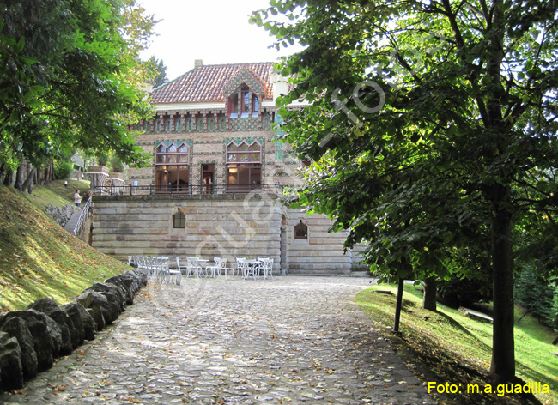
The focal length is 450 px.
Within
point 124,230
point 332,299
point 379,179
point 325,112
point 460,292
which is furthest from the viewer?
point 124,230

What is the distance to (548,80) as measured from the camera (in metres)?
5.34

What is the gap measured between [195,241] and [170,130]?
8.90 meters

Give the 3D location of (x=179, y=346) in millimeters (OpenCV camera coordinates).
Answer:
(-1726, 2503, 7824)

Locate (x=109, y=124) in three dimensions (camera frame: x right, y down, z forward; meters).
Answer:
(-4.28, -1.96, 11.36)

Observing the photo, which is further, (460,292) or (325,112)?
(460,292)

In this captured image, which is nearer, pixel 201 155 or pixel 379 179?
pixel 379 179

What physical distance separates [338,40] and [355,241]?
3.15 meters

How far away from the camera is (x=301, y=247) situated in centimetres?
2914

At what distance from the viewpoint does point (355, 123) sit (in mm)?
6551

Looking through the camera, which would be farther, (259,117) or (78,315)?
(259,117)

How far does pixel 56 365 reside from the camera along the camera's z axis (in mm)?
6211

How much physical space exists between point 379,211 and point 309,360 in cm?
291

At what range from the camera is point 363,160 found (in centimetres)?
812

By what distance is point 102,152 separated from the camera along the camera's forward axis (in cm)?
1253

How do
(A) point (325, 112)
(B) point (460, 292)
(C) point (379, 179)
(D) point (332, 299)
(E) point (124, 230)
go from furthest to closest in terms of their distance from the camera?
(E) point (124, 230) > (B) point (460, 292) > (D) point (332, 299) > (A) point (325, 112) > (C) point (379, 179)

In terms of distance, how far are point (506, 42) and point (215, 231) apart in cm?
2033

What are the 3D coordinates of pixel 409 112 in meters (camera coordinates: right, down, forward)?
(1.64, -1.13, 5.67)

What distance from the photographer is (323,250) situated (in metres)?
29.0

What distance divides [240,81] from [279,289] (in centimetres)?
1728

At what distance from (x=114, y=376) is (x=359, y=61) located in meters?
6.04

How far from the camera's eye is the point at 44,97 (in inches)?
436

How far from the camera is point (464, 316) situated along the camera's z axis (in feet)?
58.6
